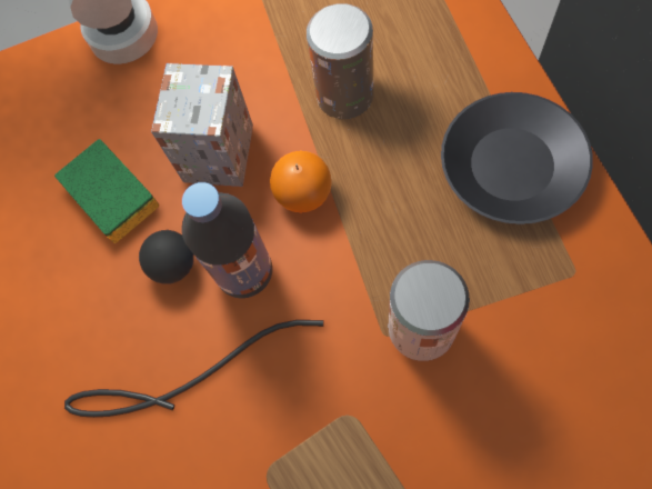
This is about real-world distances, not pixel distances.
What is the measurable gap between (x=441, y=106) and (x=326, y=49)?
172mm

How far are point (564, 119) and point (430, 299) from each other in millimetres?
292

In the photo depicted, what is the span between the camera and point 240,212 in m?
0.585

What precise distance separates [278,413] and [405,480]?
5.37 inches

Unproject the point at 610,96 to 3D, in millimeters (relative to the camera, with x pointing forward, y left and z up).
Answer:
(1225, -506, 264)

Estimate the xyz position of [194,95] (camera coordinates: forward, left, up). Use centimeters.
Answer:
(66.1, 12.9, 14.7)

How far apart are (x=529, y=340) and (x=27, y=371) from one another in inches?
20.28

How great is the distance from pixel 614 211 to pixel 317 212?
30.9 cm

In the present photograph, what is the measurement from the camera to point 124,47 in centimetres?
79.2

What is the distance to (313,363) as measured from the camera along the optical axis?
2.226 ft

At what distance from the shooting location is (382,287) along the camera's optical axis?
0.700 m

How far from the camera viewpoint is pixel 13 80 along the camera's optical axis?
827mm

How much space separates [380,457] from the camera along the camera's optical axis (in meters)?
0.533

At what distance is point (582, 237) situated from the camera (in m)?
0.703

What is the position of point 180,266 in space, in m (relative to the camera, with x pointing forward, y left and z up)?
(0.680, 0.148, -0.022)

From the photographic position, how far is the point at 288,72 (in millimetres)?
798

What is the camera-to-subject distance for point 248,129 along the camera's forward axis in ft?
2.478
